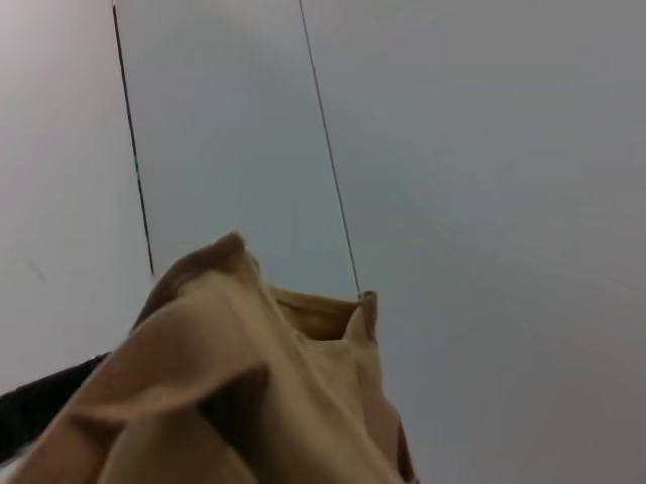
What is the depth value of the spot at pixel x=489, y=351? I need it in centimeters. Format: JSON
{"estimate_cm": 56.9}
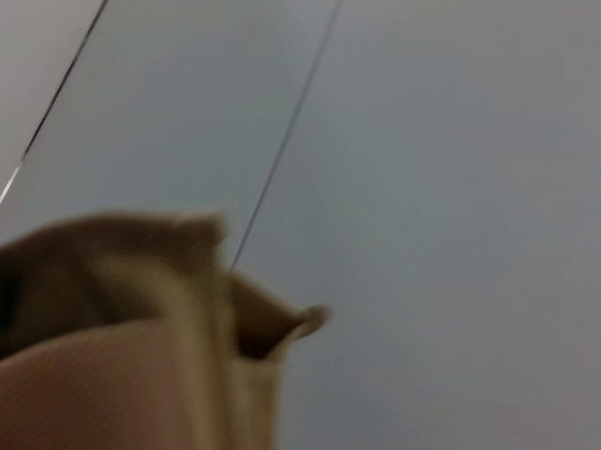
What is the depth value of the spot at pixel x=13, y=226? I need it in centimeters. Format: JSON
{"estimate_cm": 83.7}
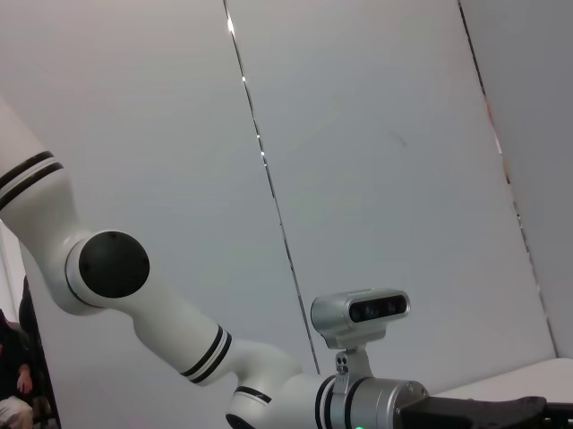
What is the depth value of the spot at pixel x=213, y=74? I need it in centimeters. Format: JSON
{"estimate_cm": 87.4}
